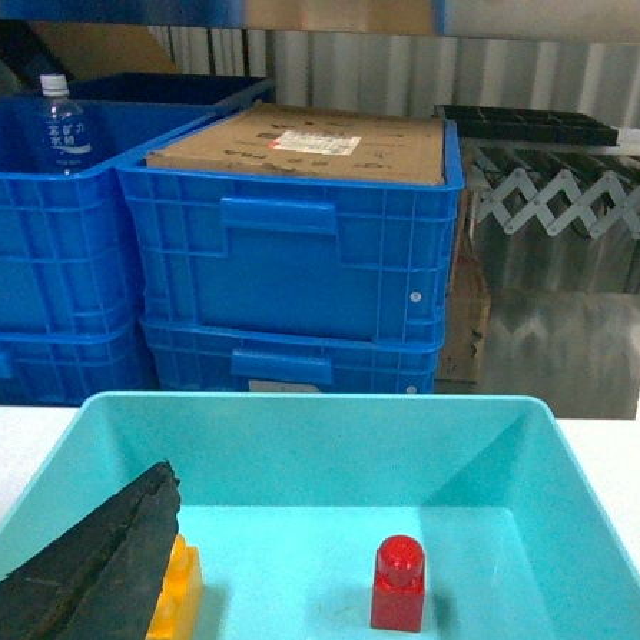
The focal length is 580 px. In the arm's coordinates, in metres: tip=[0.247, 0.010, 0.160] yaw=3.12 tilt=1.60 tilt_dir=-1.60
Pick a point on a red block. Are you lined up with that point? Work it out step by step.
Red block: at (397, 584)
Spot straight below the gripper: below the image
Gap right in the image ≈ 0.014 m
Gap up in the image ≈ 0.154 m
Image right, in the arm's axes = (cos(yaw), sin(yaw)) = (cos(3.12), sin(3.12)) = (-1.000, 0.022)
Image up, in the arm's axes = (-sin(yaw), cos(yaw)) = (-0.022, -1.000)
Move = gap right × image right + gap up × image up = 0.014 × (-1.000, 0.022) + 0.154 × (-0.022, -1.000) = (-0.017, -0.154) m
Goal = tip + move = (0.247, 0.010) + (-0.017, -0.154) = (0.230, -0.144) m
Distance to move = √((-0.017)² + (-0.154)²) = 0.155 m
Lined up (within 0.02 m)? 0.155 ≥ 0.02, so no
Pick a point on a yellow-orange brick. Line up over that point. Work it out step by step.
Yellow-orange brick: at (171, 617)
Spot straight below the gripper: below the image
Gap right in the image ≈ -0.110 m
Gap up in the image ≈ 0.126 m
Image right, in the arm's axes = (cos(yaw), sin(yaw)) = (cos(3.12), sin(3.12)) = (-1.000, 0.022)
Image up, in the arm's axes = (-sin(yaw), cos(yaw)) = (-0.022, -1.000)
Move = gap right × image right + gap up × image up = -0.110 × (-1.000, 0.022) + 0.126 × (-0.022, -1.000) = (0.107, -0.128) m
Goal = tip + move = (0.247, 0.010) + (0.107, -0.128) = (0.354, -0.118) m
Distance to move = √(0.107² + (-0.128)²) = 0.167 m
Lined up to begin with (within 0.02 m)? 0.167 ≥ 0.02, so no
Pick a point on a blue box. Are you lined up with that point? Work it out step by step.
Blue box: at (312, 431)
Spot straight below the gripper: below the image
Gap right in the image ≈ -0.044 m
Gap up in the image ≈ 0.256 m
Image right, in the arm's axes = (cos(yaw), sin(yaw)) = (cos(3.12), sin(3.12)) = (-1.000, 0.022)
Image up, in the arm's axes = (-sin(yaw), cos(yaw)) = (-0.022, -1.000)
Move = gap right × image right + gap up × image up = -0.044 × (-1.000, 0.022) + 0.256 × (-0.022, -1.000) = (0.038, -0.257) m
Goal = tip + move = (0.247, 0.010) + (0.038, -0.257) = (0.285, -0.247) m
Distance to move = √(0.038² + (-0.257)²) = 0.260 m
Lined up (within 0.02 m)? 0.260 ≥ 0.02, so no
